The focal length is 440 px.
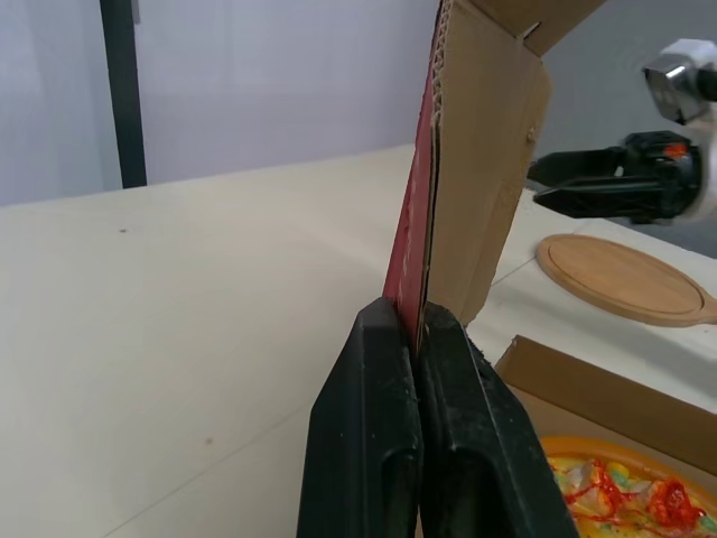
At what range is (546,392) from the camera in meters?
0.32

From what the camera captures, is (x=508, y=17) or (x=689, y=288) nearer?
(x=508, y=17)

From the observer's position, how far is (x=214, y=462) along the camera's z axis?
257 millimetres

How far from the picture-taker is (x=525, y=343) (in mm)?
316

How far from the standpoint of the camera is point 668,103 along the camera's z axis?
0.938ft

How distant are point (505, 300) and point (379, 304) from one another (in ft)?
1.33

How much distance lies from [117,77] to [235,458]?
0.56 metres

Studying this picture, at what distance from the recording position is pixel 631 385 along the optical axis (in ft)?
0.98

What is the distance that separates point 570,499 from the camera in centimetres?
23.9

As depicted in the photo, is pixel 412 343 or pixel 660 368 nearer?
pixel 412 343

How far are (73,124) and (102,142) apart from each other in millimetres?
43

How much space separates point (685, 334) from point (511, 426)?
50.6 cm

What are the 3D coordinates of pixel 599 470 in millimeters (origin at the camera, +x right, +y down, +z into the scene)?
(140, 118, 256)

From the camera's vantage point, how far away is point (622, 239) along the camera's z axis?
658 millimetres

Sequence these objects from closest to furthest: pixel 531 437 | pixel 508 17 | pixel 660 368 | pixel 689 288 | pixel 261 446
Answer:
1. pixel 531 437
2. pixel 508 17
3. pixel 261 446
4. pixel 660 368
5. pixel 689 288

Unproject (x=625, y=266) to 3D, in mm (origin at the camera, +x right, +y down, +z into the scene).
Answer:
(337, -3, 558)

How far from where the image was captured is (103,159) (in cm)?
65.5
